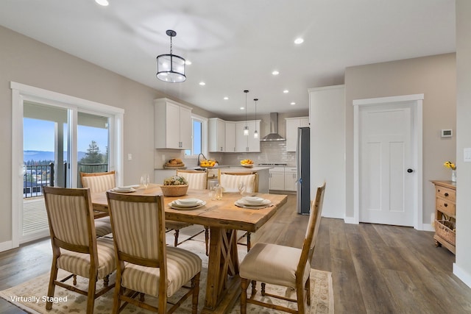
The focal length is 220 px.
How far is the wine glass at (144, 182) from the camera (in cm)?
248.6
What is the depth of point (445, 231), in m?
2.60
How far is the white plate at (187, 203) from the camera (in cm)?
165.5
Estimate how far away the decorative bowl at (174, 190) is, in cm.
206.8
